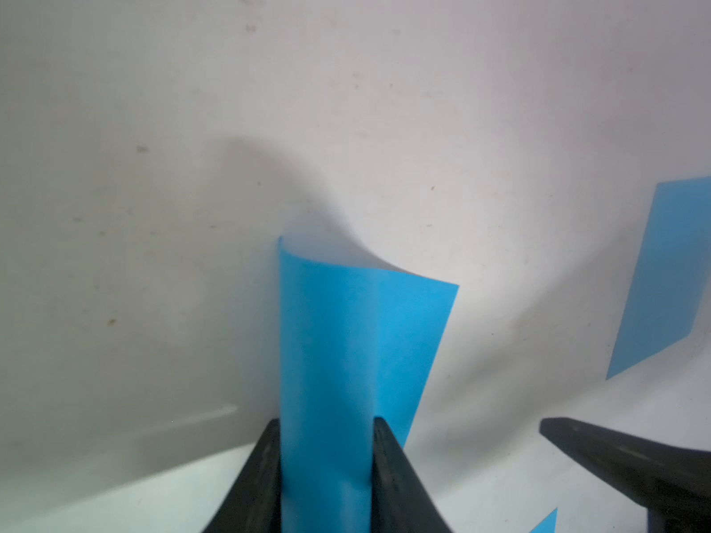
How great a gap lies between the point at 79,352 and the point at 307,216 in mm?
64

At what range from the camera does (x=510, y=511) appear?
0.204m

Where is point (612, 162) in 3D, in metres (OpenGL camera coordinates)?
(0.116, 0.045, -0.147)

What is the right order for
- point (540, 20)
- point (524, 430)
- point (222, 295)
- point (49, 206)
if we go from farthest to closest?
point (524, 430), point (540, 20), point (222, 295), point (49, 206)

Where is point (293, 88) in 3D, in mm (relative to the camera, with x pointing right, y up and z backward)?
(-16, 41, -72)

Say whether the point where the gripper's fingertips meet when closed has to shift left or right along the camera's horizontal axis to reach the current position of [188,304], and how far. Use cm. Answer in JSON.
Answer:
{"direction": "left", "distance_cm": 3.6}

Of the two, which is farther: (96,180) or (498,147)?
(498,147)

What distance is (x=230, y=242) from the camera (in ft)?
0.249

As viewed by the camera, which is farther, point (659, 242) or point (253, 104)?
point (659, 242)

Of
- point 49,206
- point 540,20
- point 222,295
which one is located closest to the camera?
point 49,206

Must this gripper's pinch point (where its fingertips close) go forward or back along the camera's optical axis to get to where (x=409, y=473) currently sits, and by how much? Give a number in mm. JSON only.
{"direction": "back", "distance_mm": 23}

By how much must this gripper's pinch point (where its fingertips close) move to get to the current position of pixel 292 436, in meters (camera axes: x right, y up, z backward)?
(-0.007, 0.010, 0.022)

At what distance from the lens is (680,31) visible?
14.6 cm

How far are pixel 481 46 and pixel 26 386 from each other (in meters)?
0.149

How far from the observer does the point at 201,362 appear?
0.082 m

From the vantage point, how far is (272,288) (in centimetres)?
8.5

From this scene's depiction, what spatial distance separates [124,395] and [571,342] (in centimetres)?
20.8

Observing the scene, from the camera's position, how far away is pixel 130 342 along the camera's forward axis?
72 mm

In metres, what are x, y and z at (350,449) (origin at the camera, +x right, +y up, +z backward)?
(-0.002, -0.041, -0.072)

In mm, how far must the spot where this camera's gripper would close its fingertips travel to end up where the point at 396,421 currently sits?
37

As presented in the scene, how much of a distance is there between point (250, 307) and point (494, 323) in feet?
0.346

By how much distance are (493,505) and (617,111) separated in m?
0.207

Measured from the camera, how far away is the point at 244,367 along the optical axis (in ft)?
0.294

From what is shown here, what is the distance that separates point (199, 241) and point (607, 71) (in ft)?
0.540

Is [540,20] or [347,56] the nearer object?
[347,56]

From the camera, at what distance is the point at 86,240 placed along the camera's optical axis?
0.201 ft

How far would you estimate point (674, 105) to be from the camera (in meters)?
0.161
